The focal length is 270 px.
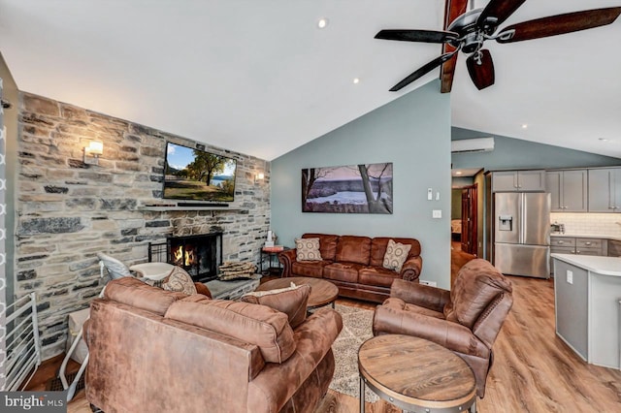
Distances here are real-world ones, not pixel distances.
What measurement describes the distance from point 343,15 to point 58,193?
319 cm

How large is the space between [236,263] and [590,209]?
265 inches

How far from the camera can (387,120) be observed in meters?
4.61

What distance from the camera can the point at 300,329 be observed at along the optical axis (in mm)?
1615

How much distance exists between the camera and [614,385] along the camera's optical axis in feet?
6.86

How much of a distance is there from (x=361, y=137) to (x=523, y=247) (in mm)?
4041

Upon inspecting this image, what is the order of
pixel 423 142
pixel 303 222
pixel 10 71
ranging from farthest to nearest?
pixel 303 222 → pixel 423 142 → pixel 10 71

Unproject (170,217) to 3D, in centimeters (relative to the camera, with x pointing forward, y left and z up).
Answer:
(356, 188, -15)

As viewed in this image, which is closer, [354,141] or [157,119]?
[157,119]

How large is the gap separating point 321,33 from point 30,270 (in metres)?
3.46

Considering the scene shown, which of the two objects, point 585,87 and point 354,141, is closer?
point 585,87

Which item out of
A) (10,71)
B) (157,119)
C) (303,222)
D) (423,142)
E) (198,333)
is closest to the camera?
(198,333)

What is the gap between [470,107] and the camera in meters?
4.80

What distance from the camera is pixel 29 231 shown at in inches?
90.6

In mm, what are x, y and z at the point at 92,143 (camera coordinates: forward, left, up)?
(2615, 2145, 616)

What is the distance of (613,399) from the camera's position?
1.93 m

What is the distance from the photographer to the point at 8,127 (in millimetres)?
2125

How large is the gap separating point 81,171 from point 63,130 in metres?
0.40

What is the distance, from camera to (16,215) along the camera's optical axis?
223 cm

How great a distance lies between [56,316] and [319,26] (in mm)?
3745

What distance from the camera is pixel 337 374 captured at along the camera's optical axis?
220cm

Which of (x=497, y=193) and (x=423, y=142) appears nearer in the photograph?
(x=423, y=142)

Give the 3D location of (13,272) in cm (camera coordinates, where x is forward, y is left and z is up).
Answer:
(220, 246, -55)
